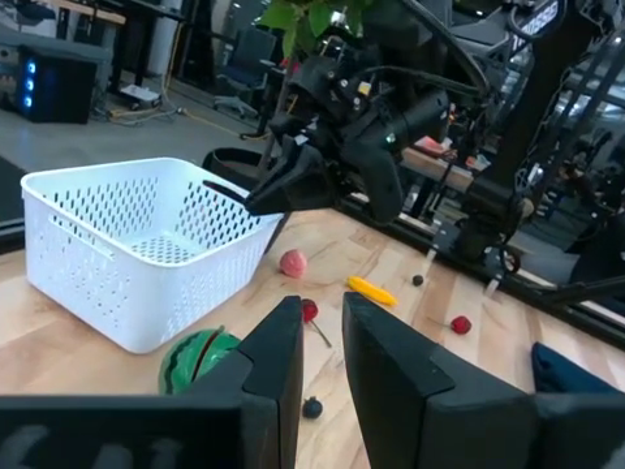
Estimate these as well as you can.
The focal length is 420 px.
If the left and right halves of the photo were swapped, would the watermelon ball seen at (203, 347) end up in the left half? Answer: no
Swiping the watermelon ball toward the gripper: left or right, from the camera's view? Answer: right
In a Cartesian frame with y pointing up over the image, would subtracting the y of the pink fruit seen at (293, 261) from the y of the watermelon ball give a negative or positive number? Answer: negative
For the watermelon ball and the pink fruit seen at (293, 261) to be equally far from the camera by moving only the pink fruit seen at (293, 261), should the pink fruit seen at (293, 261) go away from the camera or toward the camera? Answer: toward the camera
